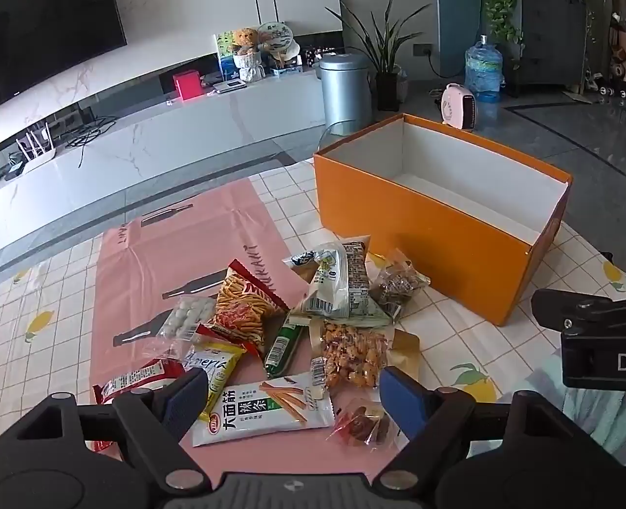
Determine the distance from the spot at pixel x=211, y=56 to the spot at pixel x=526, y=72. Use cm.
222.8 centimetres.
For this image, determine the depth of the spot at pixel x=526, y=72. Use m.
2.173 metres.
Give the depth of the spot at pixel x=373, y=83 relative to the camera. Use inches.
78.3 inches.
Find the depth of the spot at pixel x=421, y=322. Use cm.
38.5 centimetres.
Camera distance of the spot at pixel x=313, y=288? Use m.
0.375 metres.
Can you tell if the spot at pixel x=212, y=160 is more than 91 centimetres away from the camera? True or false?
True.
